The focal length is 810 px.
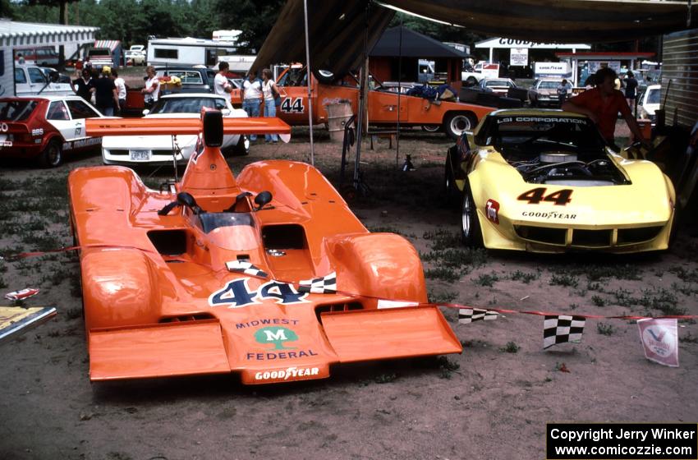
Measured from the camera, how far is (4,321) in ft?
12.7

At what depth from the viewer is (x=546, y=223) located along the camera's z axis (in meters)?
7.80

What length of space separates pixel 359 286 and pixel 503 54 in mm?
73679

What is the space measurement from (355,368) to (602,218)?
3.56m

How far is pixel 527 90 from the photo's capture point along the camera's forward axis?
34.7 meters

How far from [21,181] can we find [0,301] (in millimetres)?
7191

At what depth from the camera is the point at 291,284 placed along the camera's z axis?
570 cm

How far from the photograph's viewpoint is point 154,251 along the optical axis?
19.8 ft

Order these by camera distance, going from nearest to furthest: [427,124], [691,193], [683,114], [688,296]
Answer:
[688,296], [691,193], [683,114], [427,124]

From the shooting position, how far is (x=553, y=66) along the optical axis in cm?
4347

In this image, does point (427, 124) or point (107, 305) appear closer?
point (107, 305)

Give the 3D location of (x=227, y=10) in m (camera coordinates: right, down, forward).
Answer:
(-6.59, -11.96, 43.97)

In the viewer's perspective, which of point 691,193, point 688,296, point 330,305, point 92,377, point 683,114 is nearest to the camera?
point 92,377

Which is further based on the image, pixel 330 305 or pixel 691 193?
pixel 691 193

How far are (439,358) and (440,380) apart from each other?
13.4 inches

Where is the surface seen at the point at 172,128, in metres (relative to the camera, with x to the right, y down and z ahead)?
(-1.54, -0.88, 7.03)

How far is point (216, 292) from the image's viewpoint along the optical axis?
556cm

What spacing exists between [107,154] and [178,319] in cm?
934

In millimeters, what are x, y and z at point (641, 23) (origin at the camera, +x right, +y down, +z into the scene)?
(3574, -2521, 9859)

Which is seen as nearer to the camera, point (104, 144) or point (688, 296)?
point (688, 296)

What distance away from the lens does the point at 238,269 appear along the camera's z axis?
5.86m

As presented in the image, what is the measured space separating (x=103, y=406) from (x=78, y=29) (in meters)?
14.8

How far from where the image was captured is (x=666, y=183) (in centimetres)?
836
